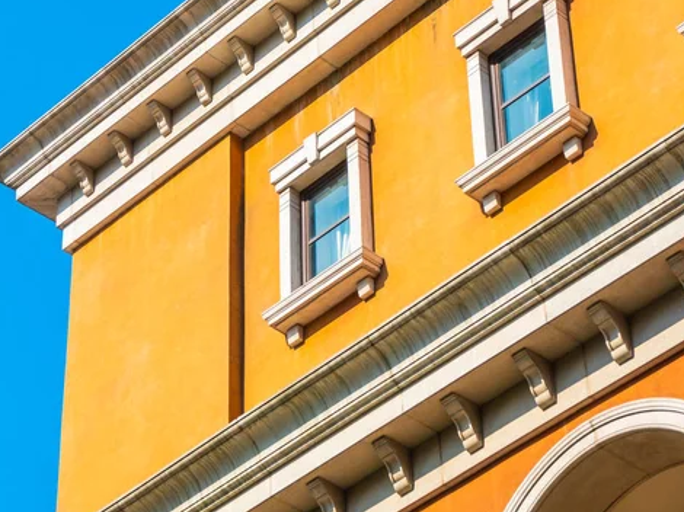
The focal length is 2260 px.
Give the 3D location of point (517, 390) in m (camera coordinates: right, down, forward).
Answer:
(1.35, 1.03, 17.33)

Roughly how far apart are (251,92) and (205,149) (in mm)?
744

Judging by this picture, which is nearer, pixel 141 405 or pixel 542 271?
pixel 542 271

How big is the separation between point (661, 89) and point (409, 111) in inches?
116

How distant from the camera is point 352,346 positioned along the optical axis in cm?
1789

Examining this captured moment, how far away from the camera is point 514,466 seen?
17.1 meters

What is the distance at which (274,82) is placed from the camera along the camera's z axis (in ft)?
69.6

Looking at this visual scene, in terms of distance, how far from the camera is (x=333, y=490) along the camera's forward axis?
18.1 m

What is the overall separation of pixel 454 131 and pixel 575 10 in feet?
4.78

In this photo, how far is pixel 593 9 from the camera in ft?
61.3

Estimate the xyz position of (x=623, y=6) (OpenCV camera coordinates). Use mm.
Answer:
(2295, -2034, 18392)

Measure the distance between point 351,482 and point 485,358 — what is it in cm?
179

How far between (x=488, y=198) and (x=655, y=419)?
3015 mm

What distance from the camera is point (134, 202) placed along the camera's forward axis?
22316 mm

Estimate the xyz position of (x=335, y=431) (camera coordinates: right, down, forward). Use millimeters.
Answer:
(-52, 1399, 18014)

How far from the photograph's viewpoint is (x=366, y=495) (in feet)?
59.2

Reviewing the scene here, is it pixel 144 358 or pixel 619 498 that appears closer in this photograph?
pixel 619 498

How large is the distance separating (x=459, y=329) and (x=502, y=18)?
3.16 m

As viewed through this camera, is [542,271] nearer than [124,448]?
Yes

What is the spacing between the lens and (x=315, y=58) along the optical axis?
68.6 feet

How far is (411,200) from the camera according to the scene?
19.4 m
